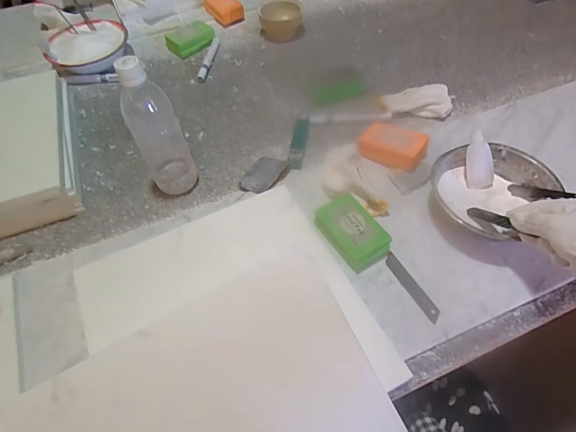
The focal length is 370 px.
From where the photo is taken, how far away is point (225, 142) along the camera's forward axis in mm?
647

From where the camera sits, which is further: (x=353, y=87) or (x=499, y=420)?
(x=353, y=87)

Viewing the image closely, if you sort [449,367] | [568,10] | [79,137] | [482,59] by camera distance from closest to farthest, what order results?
1. [449,367]
2. [79,137]
3. [482,59]
4. [568,10]

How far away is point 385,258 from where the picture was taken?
1.609 ft

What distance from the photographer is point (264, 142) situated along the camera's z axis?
64.7cm

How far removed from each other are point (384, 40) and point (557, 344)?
3.275 ft

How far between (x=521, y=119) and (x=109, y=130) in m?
0.72

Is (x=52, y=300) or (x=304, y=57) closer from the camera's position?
(x=52, y=300)

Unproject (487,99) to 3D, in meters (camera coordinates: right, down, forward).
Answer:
(0.362, -0.212, 0.682)

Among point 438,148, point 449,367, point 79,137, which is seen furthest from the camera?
point 79,137

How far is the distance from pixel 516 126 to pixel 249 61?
0.52 m

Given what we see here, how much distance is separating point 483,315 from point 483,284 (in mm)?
42

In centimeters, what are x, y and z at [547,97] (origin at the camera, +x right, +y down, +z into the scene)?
(45.6, -20.9, 66.0)

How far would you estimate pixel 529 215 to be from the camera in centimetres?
42.2

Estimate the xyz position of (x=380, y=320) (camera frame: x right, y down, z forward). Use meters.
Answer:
(0.110, 0.125, 0.444)

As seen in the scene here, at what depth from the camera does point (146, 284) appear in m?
0.45

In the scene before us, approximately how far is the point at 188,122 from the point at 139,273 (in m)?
0.32

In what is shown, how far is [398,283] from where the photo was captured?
47.1 cm

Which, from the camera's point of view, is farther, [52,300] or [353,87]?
[353,87]

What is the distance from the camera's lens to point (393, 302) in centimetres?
45.7

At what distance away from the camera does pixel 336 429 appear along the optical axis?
1.190ft

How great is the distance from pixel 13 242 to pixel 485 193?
670 millimetres

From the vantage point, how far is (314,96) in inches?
27.94
